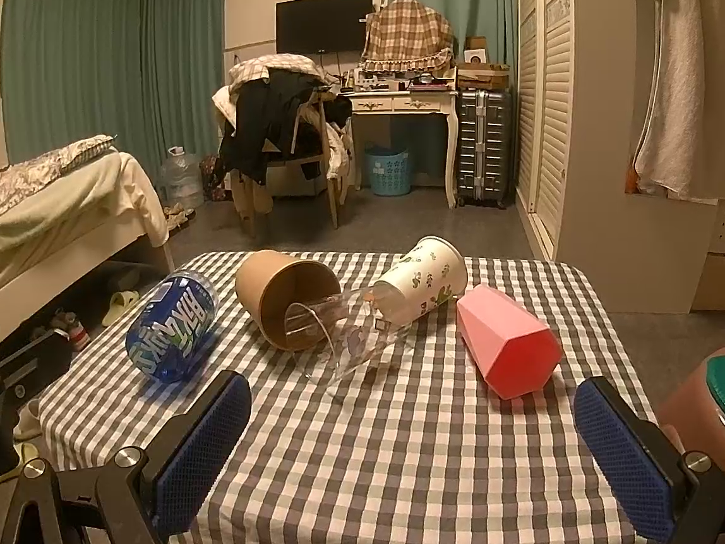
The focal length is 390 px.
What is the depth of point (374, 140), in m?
2.68
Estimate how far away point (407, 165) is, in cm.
254.8
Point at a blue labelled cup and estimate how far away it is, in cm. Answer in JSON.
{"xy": [173, 328], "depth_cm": 29.1}
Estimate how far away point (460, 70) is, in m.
2.12
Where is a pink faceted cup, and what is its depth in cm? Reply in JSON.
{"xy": [506, 344], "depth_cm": 27.2}
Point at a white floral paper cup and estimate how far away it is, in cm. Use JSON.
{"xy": [424, 274], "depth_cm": 38.1}
